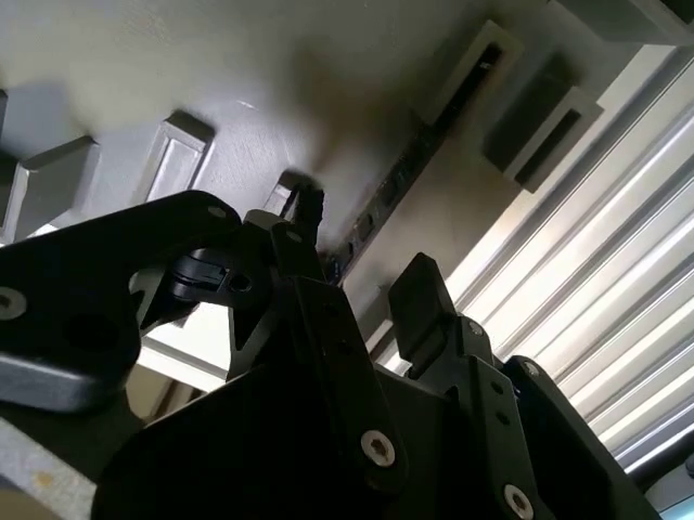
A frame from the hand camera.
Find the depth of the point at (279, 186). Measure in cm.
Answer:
It's about 16.8 cm away.
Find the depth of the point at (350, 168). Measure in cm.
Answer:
It's about 17.3 cm away.
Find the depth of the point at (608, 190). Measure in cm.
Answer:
It's about 18.6 cm away.
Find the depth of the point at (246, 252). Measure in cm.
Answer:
It's about 10.1 cm away.
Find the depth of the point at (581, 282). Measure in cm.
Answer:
It's about 21.0 cm away.
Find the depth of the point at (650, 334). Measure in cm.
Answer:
It's about 22.6 cm away.
